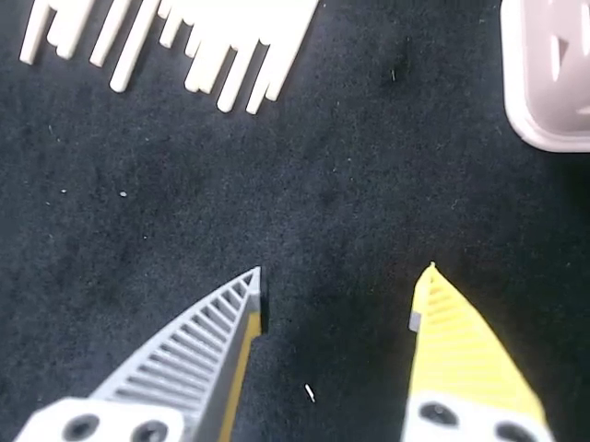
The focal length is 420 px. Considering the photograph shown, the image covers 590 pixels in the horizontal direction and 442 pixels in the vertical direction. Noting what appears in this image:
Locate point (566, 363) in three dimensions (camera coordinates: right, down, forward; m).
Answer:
(0.098, 0.052, 0.146)

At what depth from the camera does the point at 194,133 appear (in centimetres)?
16.5

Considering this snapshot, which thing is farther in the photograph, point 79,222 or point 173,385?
point 79,222

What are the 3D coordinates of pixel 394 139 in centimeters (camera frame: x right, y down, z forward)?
(4.1, -2.9, 15.9)

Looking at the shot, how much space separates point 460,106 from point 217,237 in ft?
0.343

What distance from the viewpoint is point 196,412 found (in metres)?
0.078

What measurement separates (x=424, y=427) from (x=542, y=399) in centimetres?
10.0

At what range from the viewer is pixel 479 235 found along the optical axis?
0.153 metres

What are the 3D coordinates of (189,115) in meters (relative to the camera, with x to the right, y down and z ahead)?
(-0.038, -0.039, 0.166)

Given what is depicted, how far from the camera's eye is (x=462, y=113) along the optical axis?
15.8cm

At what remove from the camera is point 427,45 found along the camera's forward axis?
0.163m

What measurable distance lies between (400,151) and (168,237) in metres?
0.094

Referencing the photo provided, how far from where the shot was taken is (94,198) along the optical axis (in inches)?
6.45

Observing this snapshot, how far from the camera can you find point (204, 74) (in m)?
0.166

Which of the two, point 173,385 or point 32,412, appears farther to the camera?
point 32,412

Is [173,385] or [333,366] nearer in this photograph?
[173,385]

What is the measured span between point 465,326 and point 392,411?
0.057m

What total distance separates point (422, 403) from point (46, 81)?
178 millimetres

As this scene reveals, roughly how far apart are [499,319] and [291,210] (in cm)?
8.3

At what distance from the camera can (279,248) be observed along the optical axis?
0.515ft

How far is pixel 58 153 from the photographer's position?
16.7cm
